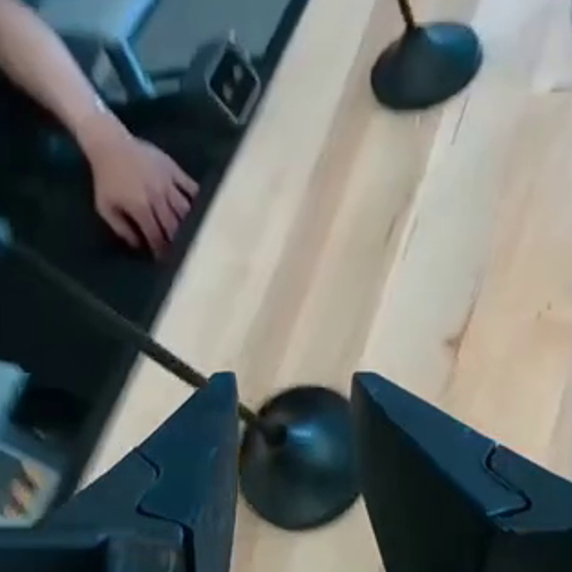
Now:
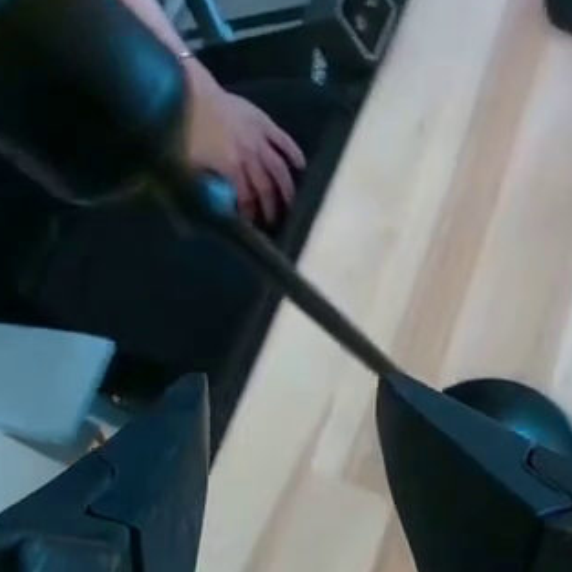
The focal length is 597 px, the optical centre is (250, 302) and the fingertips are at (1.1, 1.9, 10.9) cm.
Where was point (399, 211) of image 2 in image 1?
[252, 249]
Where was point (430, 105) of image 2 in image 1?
[282, 163]
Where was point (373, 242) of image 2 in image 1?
[230, 274]
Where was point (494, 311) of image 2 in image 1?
[318, 330]
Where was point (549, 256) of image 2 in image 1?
[360, 286]
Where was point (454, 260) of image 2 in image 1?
[292, 288]
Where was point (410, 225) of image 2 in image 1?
[260, 261]
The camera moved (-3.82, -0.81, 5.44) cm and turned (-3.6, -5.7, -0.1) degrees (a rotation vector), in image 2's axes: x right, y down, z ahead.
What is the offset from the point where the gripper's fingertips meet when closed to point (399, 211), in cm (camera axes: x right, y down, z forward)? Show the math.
Match in image 1: (252, 249)
Lens distortion: small
Without the rotation = (252, 249) rotated by (3.6, 5.7, 0.1) degrees = (312, 211)
Disparity in x = 312 − 399 = -87 px
Pixels from centre = 312 − 250 = 62 px
Depth = (focal length × move right − pixels from centre × move ahead) ÷ disparity = (597 × (-3.82) − 62 × 5.44) ÷ (-87) = (-2280.54 − 337.28) ÷ (-87) = -2617.82 ÷ (-87) = 30.1 cm
Right of the camera = (x − centre x) × depth ÷ focal length = (399 − 250) × 30.1 ÷ 597 = 7.5 cm
Down from the camera = (y − centre y) × depth ÷ focal length = (211 − 302) × 30.1 ÷ 597 = -4.6 cm
From the fingertips = (right, down, depth) − fingertips = (7.5, -4.6, 30.1) − (1.1, 1.9, 10.9) = (6.4, -6.5, 19.2) cm
Between the fingers? no
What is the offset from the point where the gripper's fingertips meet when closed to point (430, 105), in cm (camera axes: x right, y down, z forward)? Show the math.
Match in image 1: (282, 163)
Lens distortion: small
Without the rotation = (282, 163) rotated by (3.6, 5.7, 0.1) degrees = (343, 121)
Disparity in x = 343 − 430 = -87 px
Pixels from centre = 343 − 250 = 93 px
Depth = (focal length × move right − pixels from centre × move ahead) ÷ disparity = (597 × (-3.82) − 93 × 5.44) ÷ (-87) = (-2280.54 − 505.92) ÷ (-87) = -2786.46 ÷ (-87) = 32.0 cm
Right of the camera ≈ 9.8 cm
Down from the camera ≈ -10.7 cm
From the fingertips = (right, down, depth) − fingertips = (9.8, -10.7, 32.0) − (1.1, 1.9, 10.9) = (8.7, -12.6, 21.1) cm
Between the fingers? no
